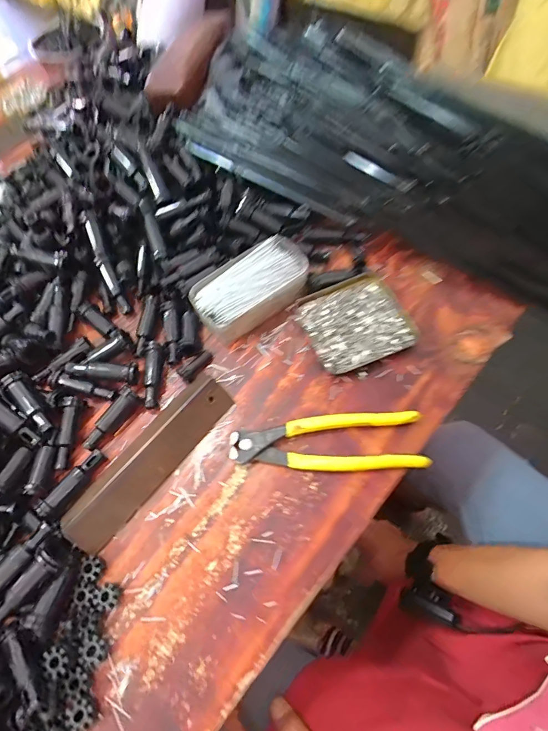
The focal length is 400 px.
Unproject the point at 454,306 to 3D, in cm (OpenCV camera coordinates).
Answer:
(18.4, -6.0, 41.0)

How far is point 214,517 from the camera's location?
34.3cm

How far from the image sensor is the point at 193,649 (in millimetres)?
303

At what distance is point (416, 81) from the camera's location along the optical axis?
1.474 feet

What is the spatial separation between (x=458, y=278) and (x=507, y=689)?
44.3 cm

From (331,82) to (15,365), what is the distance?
1.492 ft

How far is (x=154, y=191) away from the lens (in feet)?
1.464

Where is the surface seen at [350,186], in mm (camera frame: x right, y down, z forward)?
(84, -196, 439)

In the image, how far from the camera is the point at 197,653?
0.301 m

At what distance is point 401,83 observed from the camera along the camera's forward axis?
0.445 meters

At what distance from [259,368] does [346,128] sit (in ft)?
0.950

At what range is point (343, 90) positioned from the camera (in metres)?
0.448

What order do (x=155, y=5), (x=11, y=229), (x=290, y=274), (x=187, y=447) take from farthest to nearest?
(x=155, y=5)
(x=11, y=229)
(x=290, y=274)
(x=187, y=447)

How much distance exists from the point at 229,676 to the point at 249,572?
0.069 m

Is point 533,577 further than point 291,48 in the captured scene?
No

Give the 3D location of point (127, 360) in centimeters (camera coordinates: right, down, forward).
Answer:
(-14.9, -0.5, 40.9)

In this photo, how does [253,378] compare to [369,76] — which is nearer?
[253,378]

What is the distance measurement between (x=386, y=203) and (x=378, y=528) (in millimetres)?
446

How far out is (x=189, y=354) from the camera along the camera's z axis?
41.6cm

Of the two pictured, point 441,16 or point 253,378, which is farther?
point 441,16

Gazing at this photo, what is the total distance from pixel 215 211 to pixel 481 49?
110.5 cm

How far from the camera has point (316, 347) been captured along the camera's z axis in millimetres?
400

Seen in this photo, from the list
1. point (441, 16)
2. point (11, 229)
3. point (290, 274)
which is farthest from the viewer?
point (441, 16)
